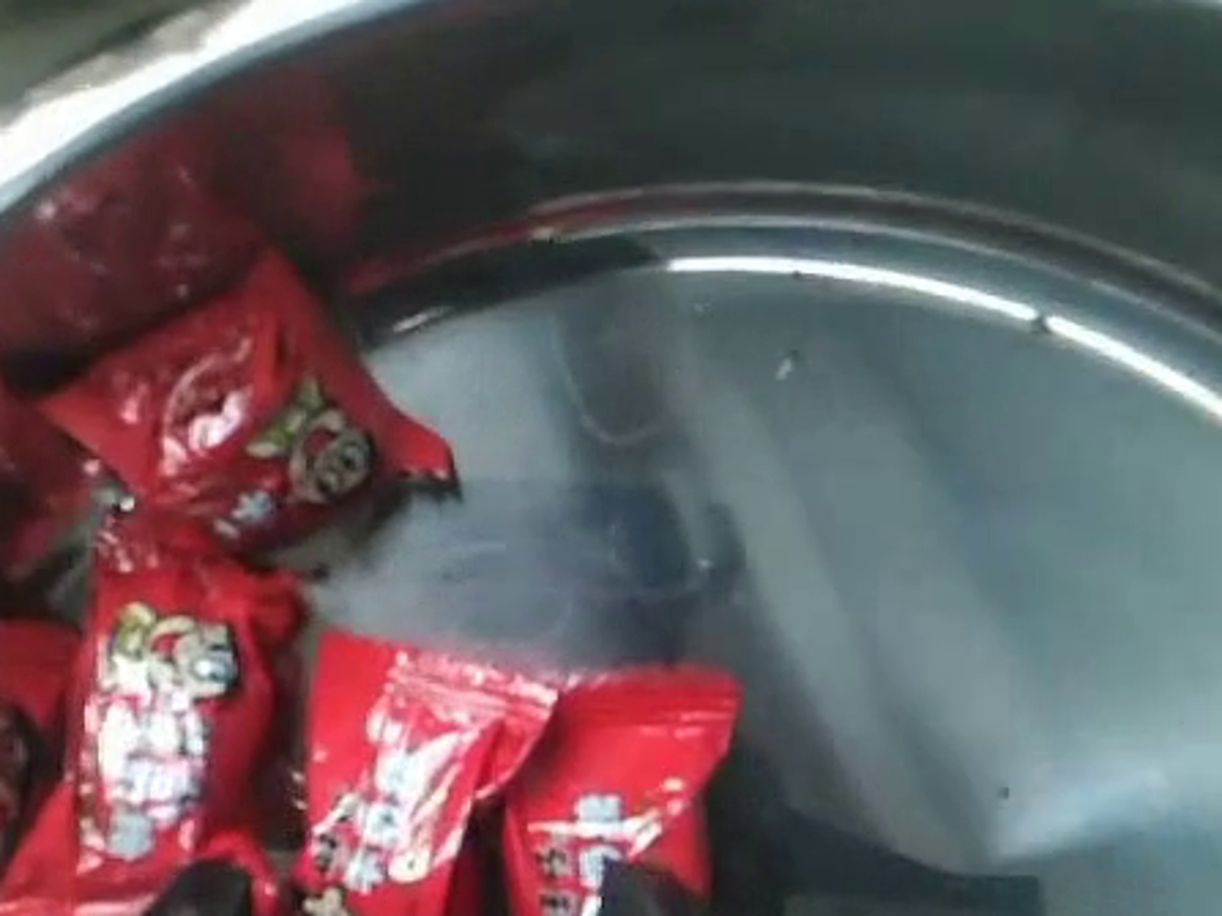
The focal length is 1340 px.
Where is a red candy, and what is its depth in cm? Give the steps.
Location: (236, 416)
Edges: (154, 525), (350, 351)
Apparent size = sqrt((350 - 154)^2 + (525 - 351)^2) = 262 px
Physical size ≈ 2.8 cm
Distance = focal length * physical size / apparent size = 1340 * 2.8 / 262 = 14.3 cm
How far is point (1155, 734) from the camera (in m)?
0.137
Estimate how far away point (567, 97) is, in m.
0.125
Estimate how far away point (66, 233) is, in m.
0.122
